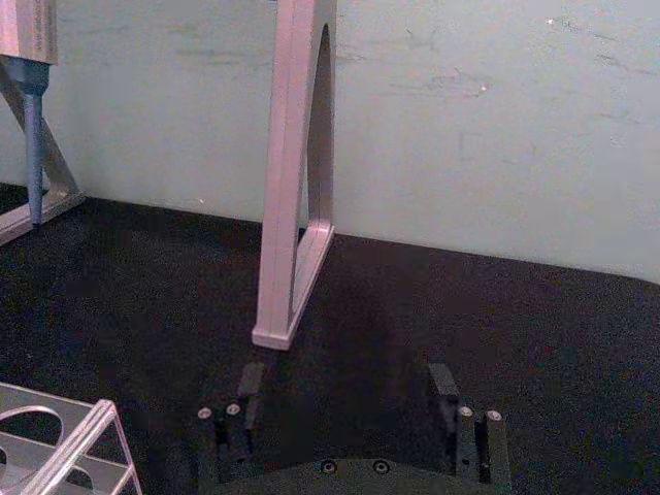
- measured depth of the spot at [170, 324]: 28 cm.
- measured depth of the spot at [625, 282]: 37 cm.
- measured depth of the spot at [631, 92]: 32 cm.
